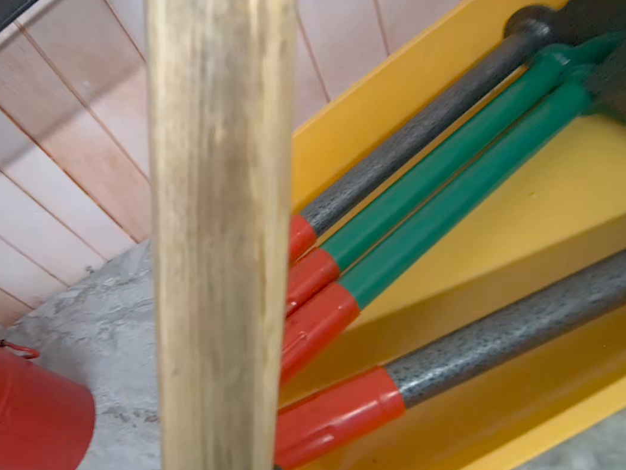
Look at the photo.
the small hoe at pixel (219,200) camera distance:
2 inches.
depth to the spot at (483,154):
12 inches.
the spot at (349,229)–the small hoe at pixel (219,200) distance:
9 inches.
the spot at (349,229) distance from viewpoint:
11 inches.
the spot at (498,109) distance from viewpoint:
13 inches.
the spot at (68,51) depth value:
13 inches.
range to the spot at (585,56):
13 inches.
